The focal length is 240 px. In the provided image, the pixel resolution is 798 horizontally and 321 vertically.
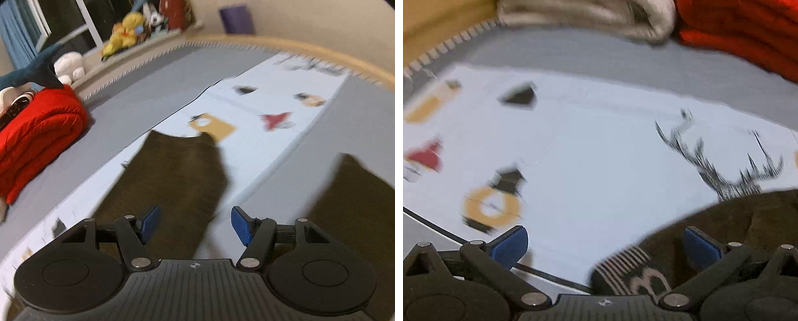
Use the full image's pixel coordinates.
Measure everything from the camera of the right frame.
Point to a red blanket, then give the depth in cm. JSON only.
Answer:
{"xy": [760, 24], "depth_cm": 44.6}

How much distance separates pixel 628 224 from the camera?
0.196m

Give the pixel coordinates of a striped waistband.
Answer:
(624, 265)

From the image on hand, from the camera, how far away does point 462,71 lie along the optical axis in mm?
409

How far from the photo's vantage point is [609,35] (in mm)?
572

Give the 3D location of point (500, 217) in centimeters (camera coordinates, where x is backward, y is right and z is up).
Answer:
(-19.4, -8.7, -4.9)

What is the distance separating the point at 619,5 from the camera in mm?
522

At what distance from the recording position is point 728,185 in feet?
0.748

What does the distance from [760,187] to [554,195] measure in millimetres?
221

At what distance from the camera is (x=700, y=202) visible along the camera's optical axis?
0.213 metres

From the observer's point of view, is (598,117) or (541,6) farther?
(541,6)

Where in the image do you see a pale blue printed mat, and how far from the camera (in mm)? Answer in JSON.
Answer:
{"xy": [598, 148], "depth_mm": 261}

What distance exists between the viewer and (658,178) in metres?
0.233

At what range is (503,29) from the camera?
2.071 feet

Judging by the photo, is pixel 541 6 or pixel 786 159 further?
pixel 541 6

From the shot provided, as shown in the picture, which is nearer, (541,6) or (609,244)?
(609,244)

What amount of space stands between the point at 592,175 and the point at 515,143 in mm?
99

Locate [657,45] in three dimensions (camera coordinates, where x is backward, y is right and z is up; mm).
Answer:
(-541, 138, 285)

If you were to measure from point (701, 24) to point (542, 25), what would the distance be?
44.2 cm

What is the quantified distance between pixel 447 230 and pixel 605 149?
0.590 ft
